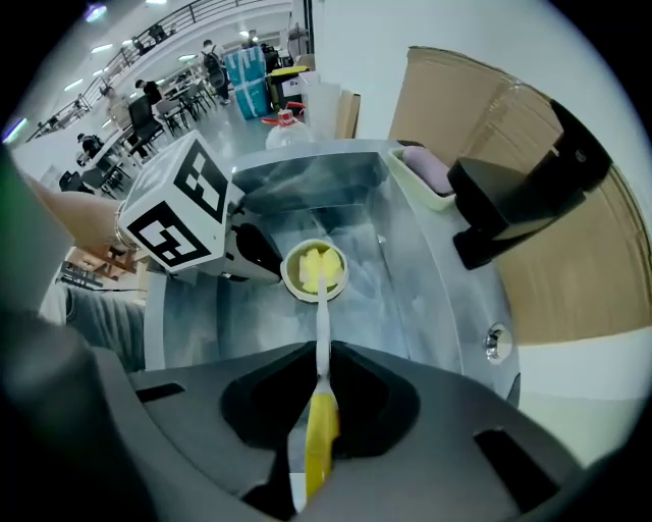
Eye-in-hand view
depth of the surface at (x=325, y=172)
It's 0.256 metres away.
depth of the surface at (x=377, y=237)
It's 0.318 metres away.
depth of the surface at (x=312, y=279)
It's 0.215 metres away.
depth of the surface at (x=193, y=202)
It's 0.078 metres away.
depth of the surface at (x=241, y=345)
It's 0.233 metres away.
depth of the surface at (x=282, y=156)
It's 0.221 metres away.
